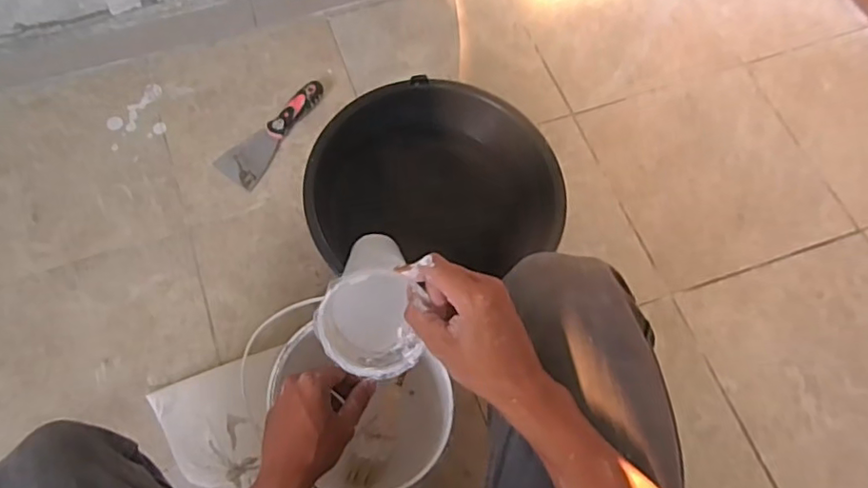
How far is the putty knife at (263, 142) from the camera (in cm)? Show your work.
Edges: (222, 174), (324, 87)
Physical size across the view ~ 19.9 cm
Size in the image = sqrt((324 - 222)**2 + (174 - 87)**2) = 134 px
Focal length ~ 590 px
Depth = focal length * physical size / size in the image = 590 * 19.9 / 134 = 87.6 cm
